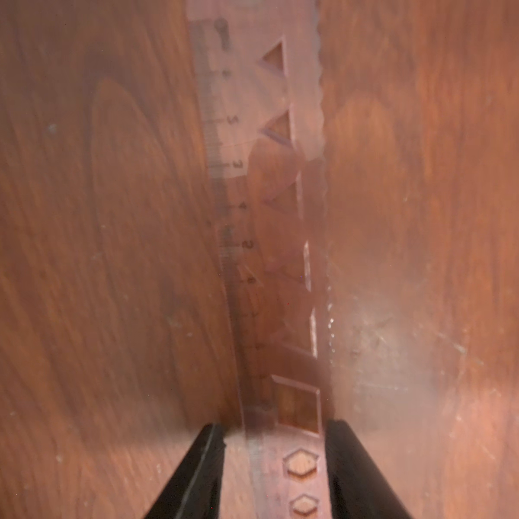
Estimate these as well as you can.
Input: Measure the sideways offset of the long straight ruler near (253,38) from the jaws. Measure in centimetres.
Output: The left-right offset of the long straight ruler near (253,38) with respect to the end effector is 0.7 centimeters left.
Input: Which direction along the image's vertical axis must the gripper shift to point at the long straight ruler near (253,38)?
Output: To point straight at the long straight ruler near (253,38), the robot's hand shifts in its camera picture up.
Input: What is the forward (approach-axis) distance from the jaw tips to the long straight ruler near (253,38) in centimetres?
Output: The along-axis distance from the fingertips to the long straight ruler near (253,38) works out to 2.8 centimeters.
